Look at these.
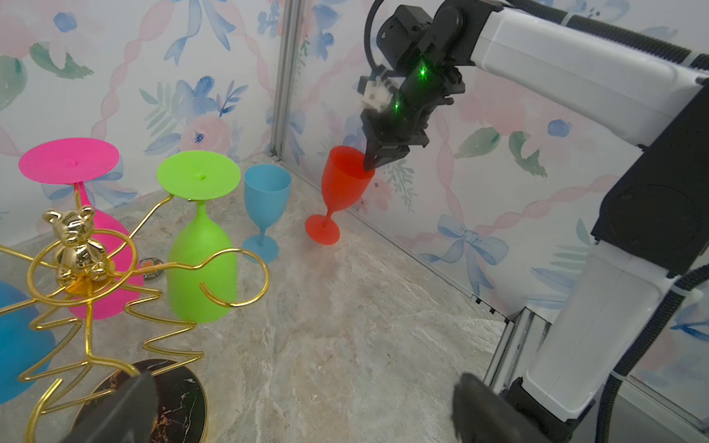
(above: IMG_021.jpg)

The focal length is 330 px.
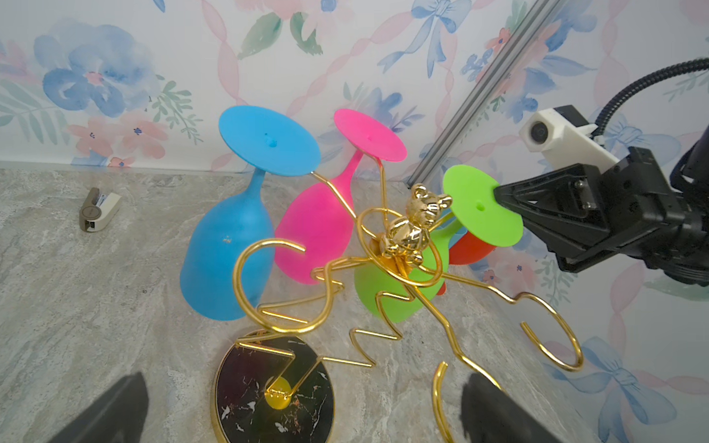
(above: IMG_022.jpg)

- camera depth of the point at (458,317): 695 mm
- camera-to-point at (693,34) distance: 612 mm
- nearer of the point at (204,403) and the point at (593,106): the point at (204,403)
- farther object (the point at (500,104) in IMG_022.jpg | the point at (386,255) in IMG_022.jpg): the point at (500,104) in IMG_022.jpg
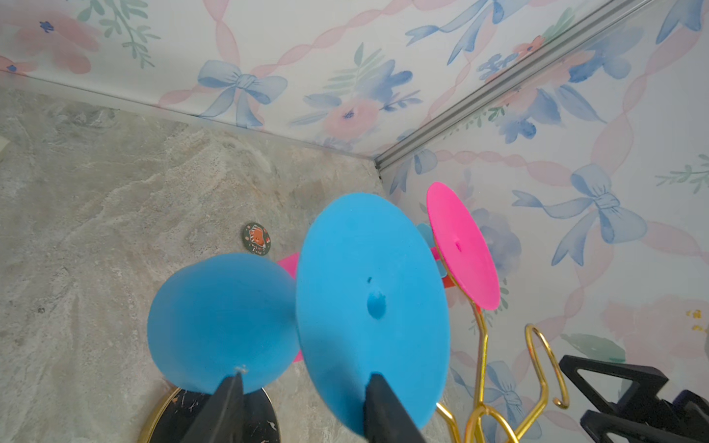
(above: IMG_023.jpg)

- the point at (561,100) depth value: 710 mm
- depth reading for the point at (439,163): 849 mm
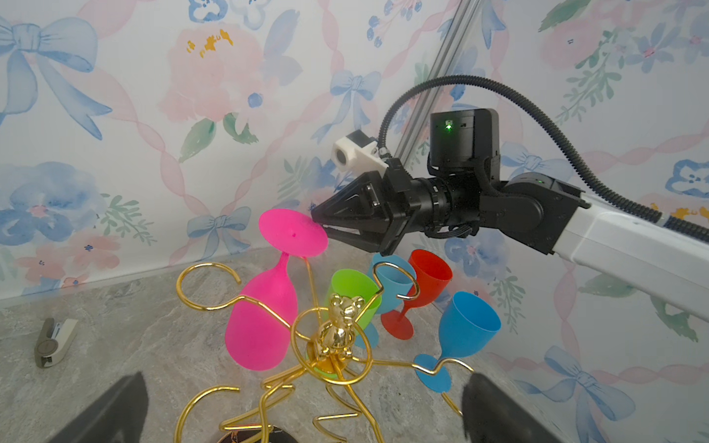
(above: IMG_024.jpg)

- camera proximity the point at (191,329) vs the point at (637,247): the point at (637,247)
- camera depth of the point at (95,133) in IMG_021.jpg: 539 mm
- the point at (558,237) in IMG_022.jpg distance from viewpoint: 304 mm
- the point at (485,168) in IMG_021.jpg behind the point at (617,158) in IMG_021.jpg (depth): 114 mm
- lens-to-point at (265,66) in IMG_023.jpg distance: 459 mm
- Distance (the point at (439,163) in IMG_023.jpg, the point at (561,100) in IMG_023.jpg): 258 mm
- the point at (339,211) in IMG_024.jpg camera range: 357 mm
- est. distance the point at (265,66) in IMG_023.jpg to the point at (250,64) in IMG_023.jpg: 24 mm
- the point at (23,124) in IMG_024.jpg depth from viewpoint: 364 mm
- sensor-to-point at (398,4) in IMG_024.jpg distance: 671 mm
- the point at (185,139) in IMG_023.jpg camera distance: 432 mm
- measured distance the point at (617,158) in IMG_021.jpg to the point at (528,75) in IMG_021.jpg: 324 mm
